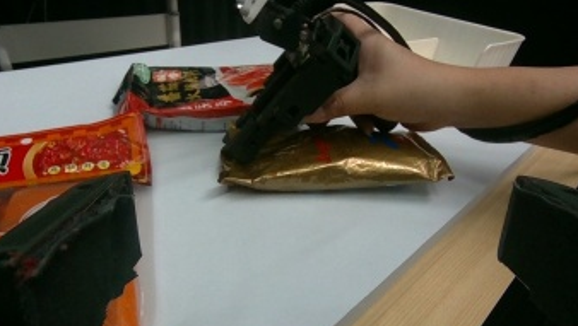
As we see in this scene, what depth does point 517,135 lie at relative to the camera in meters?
0.27

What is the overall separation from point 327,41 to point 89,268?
0.722 ft

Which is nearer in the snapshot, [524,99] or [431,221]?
[524,99]

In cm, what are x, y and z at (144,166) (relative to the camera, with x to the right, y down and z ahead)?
(-11.4, 0.3, 29.1)

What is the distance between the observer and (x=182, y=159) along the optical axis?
1.061 feet

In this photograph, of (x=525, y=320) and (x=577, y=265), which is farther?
(x=525, y=320)

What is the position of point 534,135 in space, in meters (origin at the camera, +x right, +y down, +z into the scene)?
(0.175, -0.019, 0.266)

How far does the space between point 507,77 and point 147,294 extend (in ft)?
0.90

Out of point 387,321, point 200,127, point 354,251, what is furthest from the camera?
point 200,127

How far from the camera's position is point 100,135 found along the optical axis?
1.023 feet

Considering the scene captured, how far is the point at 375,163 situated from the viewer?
29.3 centimetres

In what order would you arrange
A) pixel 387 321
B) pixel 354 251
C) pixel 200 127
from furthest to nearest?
pixel 200 127 → pixel 354 251 → pixel 387 321

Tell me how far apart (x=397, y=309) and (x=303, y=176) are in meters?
0.11

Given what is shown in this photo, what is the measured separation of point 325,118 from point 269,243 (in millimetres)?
106

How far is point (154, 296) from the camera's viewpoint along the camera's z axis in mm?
202

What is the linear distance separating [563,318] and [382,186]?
0.819 feet

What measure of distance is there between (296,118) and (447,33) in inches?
15.26

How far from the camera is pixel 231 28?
2677 millimetres

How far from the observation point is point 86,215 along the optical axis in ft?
0.22

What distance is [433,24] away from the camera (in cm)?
55.9

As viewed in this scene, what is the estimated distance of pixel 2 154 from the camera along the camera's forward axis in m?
0.28

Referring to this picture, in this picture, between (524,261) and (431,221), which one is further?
(431,221)

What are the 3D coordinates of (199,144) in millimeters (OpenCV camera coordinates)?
(-85, -17, 350)
